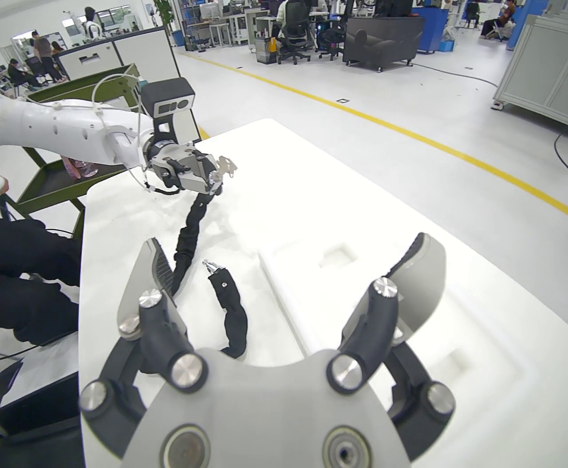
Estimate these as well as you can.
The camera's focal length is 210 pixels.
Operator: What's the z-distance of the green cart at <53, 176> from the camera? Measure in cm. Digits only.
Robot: 95.3
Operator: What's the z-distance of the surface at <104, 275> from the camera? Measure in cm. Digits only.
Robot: 37.7
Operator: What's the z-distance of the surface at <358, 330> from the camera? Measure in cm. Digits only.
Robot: 6.9
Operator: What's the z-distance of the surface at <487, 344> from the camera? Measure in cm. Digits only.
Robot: 21.8
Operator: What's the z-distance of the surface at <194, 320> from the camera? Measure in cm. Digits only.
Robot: 31.0
